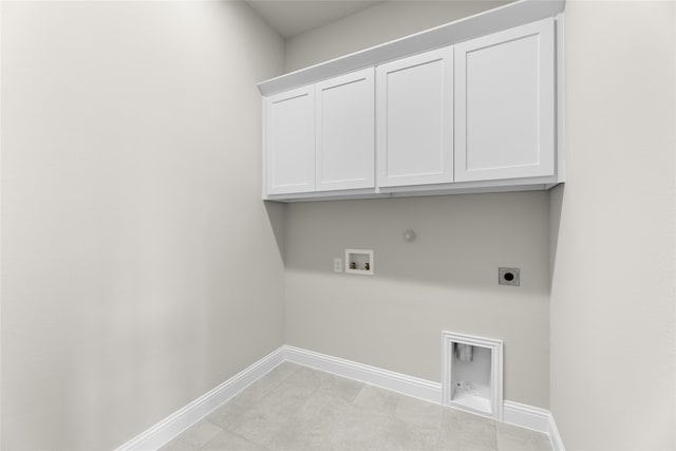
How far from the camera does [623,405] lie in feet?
2.48

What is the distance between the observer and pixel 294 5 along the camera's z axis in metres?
2.03

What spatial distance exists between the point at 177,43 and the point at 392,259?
191 centimetres

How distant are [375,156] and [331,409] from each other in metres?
1.66

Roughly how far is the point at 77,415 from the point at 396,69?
7.75ft

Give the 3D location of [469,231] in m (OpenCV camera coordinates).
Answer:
(0.85, 0.04, 1.73)

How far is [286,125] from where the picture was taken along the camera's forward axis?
80.5 inches

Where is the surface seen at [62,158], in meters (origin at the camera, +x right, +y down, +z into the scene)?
(-1.15, -0.28, 1.11)

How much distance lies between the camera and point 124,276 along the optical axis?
4.28 feet

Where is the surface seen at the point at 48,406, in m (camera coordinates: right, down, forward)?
(-1.17, 0.73, 1.07)

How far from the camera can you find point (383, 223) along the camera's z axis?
200 cm

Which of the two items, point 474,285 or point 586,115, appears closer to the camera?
point 586,115

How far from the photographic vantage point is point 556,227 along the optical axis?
1.41m

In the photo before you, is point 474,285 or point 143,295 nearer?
point 143,295

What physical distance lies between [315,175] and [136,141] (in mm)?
1031

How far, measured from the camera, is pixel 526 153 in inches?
52.5

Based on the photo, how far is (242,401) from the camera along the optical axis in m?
1.81

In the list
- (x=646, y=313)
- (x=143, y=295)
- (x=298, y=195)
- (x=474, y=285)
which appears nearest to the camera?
(x=646, y=313)

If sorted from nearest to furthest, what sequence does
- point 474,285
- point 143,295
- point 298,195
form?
point 143,295 → point 474,285 → point 298,195

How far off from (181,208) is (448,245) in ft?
5.56

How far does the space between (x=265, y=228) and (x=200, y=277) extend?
0.65 meters

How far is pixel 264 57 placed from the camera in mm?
2164

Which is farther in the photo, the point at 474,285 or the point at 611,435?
the point at 474,285
